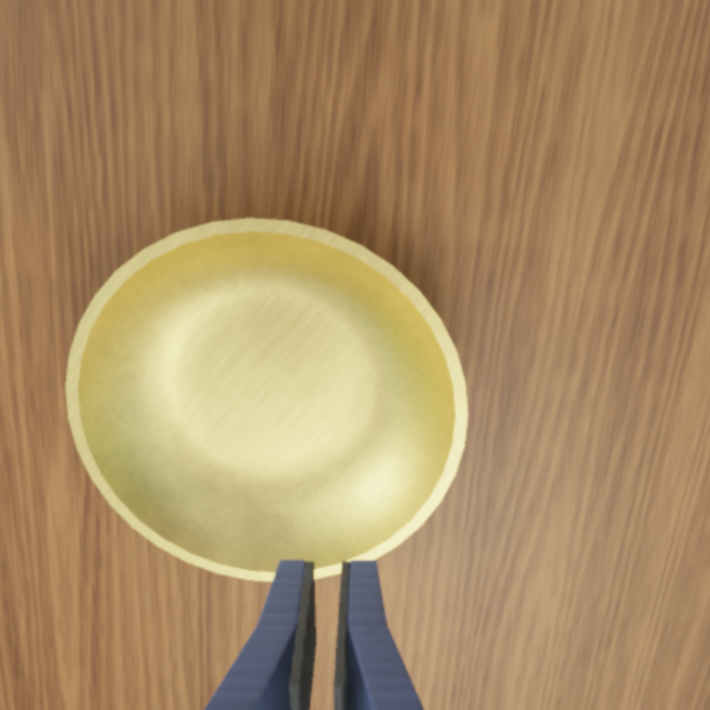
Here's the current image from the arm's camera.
how much further forward from fingertips to the bowl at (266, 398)
(Unit: m) Return JSON.
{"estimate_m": 0.057}
For the hand to aim right at the bowl, up or down according to its camera? Return JSON.
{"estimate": "up"}
How far apart are the fingertips and the surface at (122, 31)? (Unit: m) Return JSON.
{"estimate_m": 0.138}
How much does the wrist need to advance for the fingertips to be even with the surface at (147, 215)? (Unit: m) Return JSON.
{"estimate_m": 0.061}
